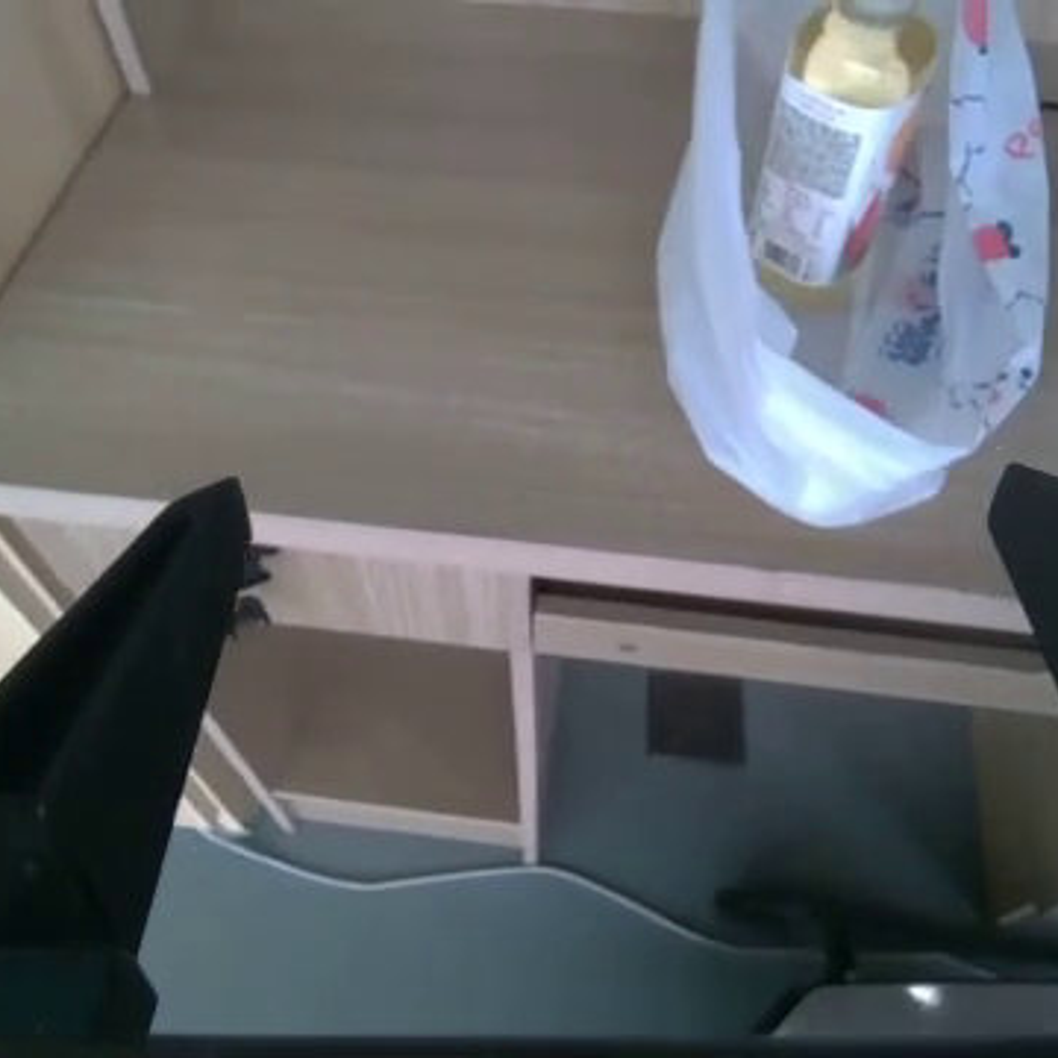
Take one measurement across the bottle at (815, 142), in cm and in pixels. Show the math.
Actual size ≈ 6.6 cm
Opposite edges: (770, 129), (897, 166)
Size in the image = √((897 − 770)² + (166 − 129)²) = 132 px
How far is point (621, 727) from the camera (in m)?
1.173
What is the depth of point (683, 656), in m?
0.576
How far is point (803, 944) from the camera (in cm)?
104.5
